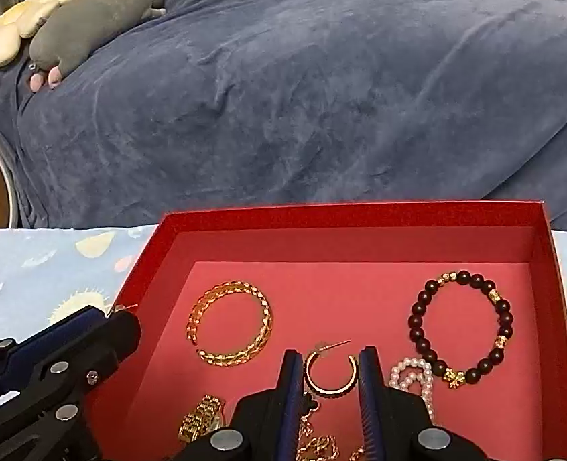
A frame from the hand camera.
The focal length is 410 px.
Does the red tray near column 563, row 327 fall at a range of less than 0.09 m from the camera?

No.

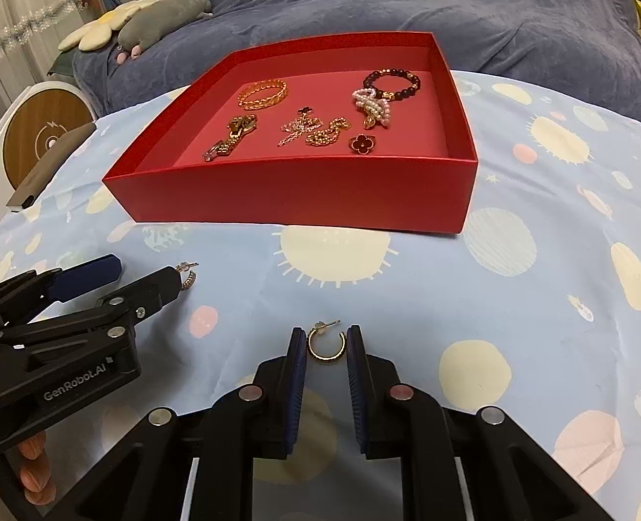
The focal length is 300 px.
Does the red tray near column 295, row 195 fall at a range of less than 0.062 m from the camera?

No.

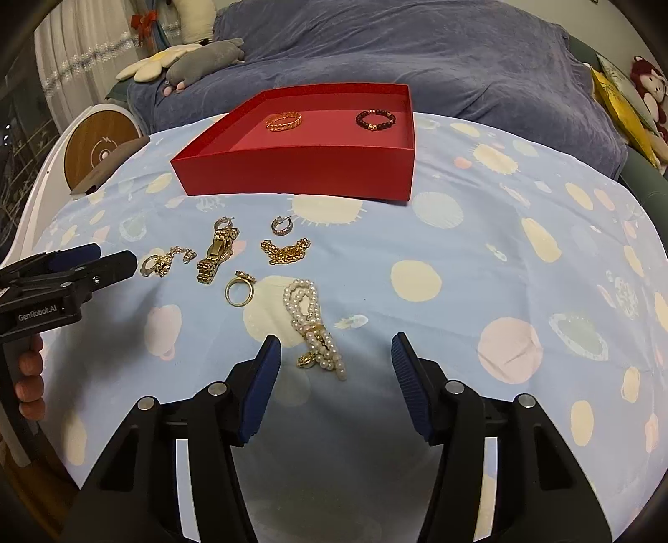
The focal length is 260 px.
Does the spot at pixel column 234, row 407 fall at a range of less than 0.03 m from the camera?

No.

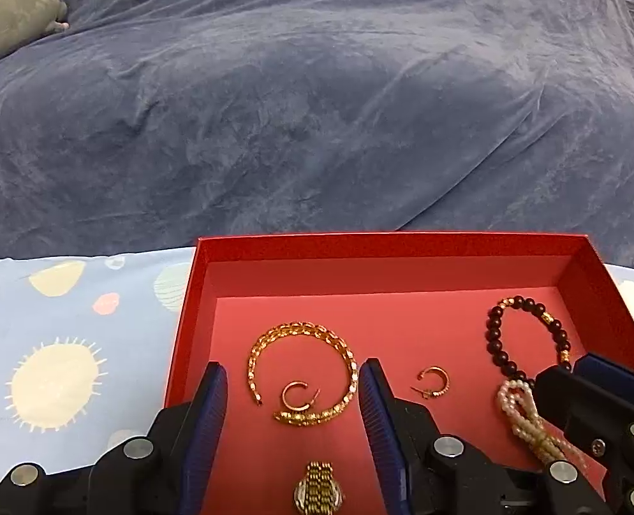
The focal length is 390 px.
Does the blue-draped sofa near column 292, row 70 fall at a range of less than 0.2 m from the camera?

No.

